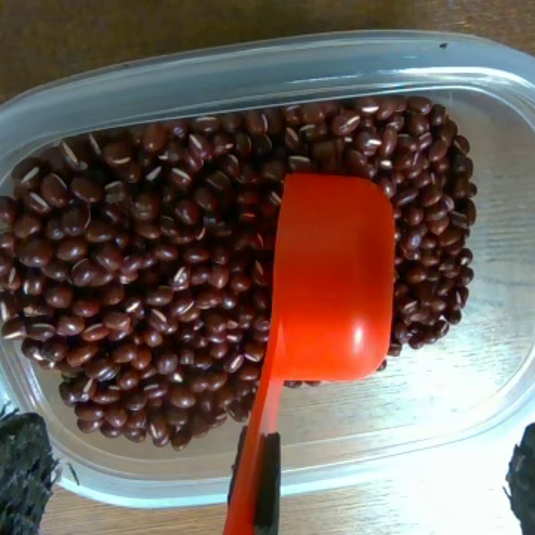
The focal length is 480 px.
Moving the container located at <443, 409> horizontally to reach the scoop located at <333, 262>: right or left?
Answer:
Left.
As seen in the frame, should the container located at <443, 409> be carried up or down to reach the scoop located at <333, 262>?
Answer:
Up.
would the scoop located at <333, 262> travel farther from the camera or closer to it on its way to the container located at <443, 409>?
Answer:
Farther.
